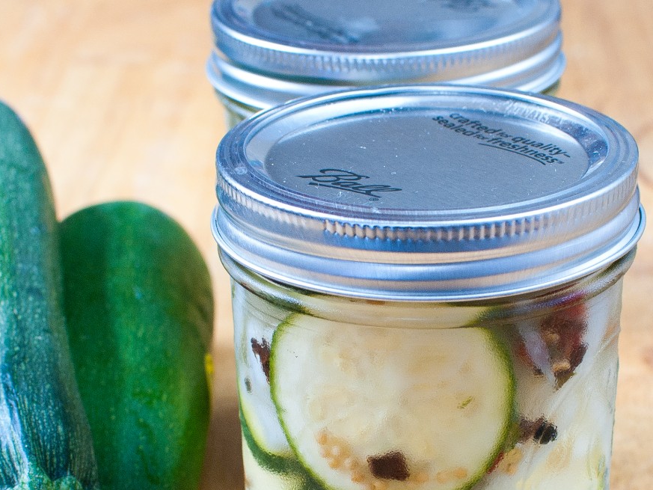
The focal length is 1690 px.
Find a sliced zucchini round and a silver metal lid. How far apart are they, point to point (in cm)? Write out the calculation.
Sliced zucchini round: at (392, 408), depth ≈ 33.7 cm
Silver metal lid: at (427, 192), depth ≈ 33.6 cm
Gap in the image plane ≈ 4.4 cm
Depth gap = 33.7 - 33.6 = 0.1 cm
Distance = √(gap in the image plane² + depth gap²) = √(4.4² + 0.1²) = 4.4 cm
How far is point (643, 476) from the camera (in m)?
0.468
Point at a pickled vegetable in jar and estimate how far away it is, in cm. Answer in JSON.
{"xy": [428, 389], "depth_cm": 33.4}
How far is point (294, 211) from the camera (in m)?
0.326
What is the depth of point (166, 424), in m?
0.445
